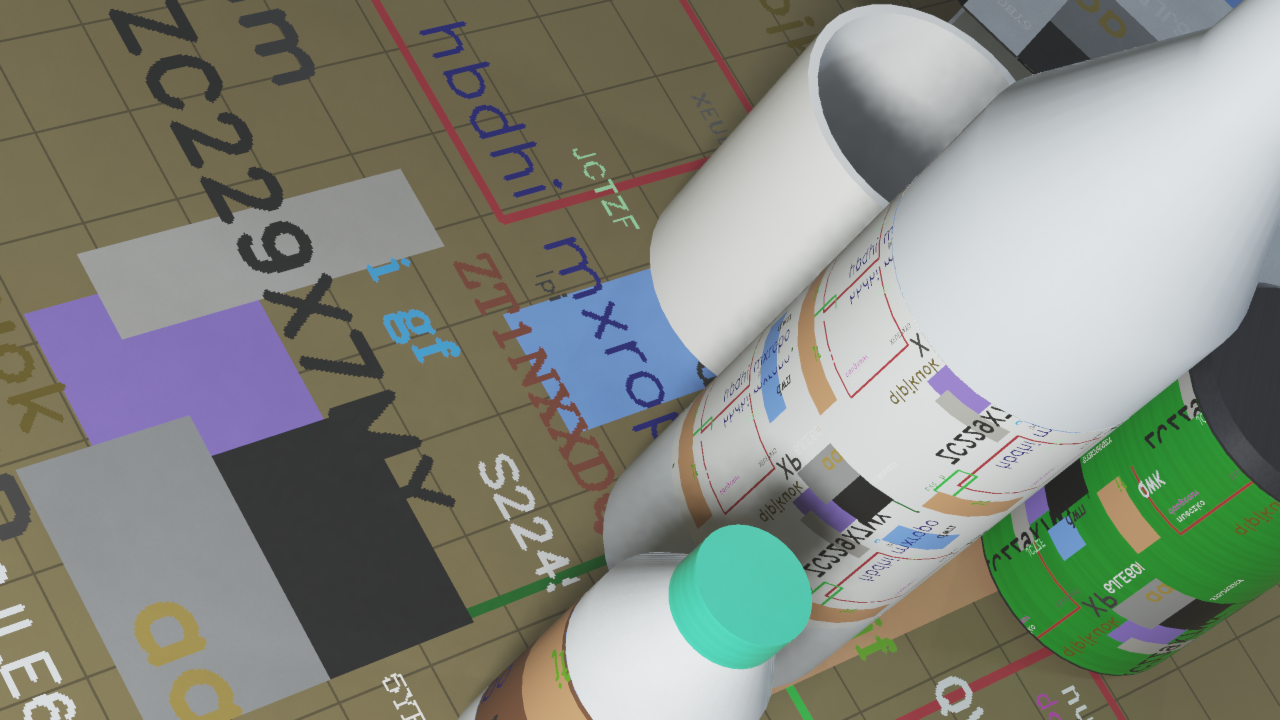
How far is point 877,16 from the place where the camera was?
775 millimetres

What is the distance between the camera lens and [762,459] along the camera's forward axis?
0.691 m

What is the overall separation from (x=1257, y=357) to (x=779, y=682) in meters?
0.156

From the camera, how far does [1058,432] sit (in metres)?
0.643

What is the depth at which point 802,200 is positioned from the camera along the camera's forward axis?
2.466 feet

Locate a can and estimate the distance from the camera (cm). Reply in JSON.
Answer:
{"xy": [1157, 516], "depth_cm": 75.6}

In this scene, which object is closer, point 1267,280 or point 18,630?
point 18,630

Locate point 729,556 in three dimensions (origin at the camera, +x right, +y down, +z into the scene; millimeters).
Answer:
(20, 44, 627)

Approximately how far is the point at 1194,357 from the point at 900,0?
0.326 metres

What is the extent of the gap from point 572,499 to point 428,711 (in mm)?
82

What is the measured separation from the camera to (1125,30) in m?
0.937

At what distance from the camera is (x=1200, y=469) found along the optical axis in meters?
0.740

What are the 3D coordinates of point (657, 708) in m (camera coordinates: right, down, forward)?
(0.004, 0.079, 0.633)

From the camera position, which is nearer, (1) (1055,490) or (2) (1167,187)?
(2) (1167,187)

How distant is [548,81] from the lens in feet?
2.729

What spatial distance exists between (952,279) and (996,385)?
2.7cm

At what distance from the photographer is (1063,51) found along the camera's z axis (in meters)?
0.916

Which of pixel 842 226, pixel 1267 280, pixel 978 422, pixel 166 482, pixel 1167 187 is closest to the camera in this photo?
pixel 1167 187
